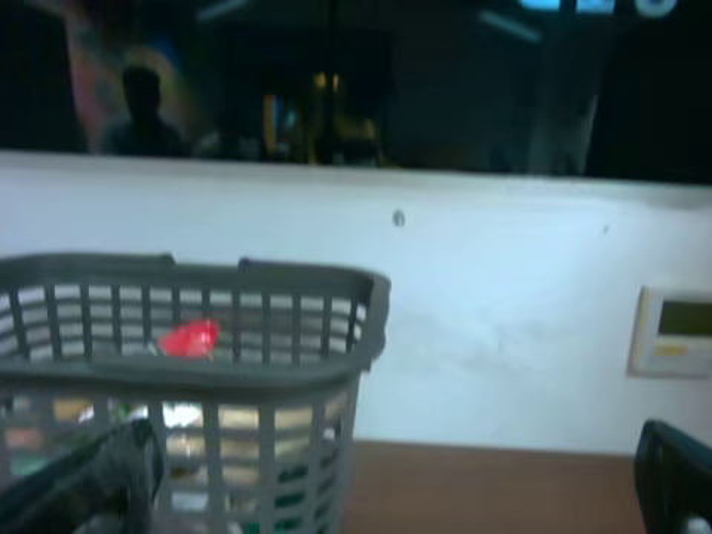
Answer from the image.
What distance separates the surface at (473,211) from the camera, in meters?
0.622 meters

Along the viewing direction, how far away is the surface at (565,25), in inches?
22.8 inches

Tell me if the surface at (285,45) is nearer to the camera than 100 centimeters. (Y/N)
Y

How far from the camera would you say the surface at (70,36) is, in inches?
25.9 inches

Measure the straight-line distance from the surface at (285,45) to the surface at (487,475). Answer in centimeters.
62.4 centimeters

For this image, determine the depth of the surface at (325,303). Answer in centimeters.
56.9 centimeters

